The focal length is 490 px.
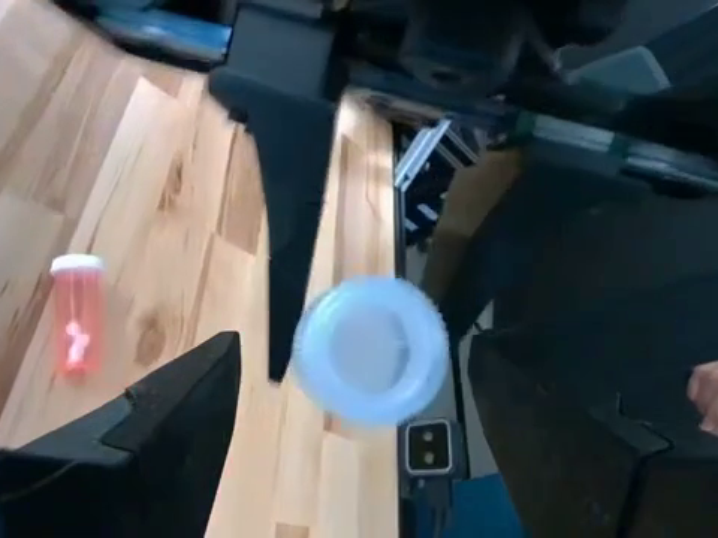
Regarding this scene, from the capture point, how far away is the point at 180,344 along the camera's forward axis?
1.018 ft

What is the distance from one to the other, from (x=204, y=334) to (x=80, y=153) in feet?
0.474

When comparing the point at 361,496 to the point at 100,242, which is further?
the point at 361,496

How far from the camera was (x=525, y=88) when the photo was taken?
12.5 cm

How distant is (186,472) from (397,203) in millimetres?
544

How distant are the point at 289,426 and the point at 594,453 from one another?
1.024 feet

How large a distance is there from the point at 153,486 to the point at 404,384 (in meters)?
0.058

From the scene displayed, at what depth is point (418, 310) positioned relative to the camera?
0.107 meters

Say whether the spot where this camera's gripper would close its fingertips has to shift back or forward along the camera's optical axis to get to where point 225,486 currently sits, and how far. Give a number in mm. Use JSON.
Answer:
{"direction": "forward", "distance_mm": 191}

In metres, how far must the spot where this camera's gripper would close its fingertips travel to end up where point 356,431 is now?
0.321

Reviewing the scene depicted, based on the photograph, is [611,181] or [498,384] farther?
[611,181]

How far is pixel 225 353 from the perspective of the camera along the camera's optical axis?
0.090m

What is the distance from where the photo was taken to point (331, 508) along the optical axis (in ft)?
1.182

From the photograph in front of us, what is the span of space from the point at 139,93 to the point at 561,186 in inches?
13.08

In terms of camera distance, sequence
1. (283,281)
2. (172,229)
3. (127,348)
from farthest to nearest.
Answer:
(172,229) > (127,348) > (283,281)

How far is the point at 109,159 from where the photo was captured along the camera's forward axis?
0.316m

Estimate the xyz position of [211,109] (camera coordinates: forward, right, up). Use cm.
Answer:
(40.8, -12.7, 13.7)

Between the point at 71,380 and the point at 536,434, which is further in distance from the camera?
the point at 71,380

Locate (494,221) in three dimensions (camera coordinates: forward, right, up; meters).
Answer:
(0.134, 0.036, 0.013)

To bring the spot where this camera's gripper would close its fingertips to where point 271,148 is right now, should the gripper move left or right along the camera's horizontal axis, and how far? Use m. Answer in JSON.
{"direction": "left", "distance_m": 0.022}

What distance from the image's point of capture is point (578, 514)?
0.245 feet

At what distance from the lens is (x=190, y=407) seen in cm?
7.1

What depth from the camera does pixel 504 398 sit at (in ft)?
0.307

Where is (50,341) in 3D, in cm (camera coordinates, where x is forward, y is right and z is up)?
(25.0, -16.9, -4.0)

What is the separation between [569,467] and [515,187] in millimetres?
76

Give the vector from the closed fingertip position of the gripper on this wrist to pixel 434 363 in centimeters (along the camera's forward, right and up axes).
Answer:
(-0.4, 1.5, -0.1)

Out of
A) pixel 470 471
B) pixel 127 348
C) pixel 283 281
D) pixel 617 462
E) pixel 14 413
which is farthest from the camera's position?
pixel 470 471
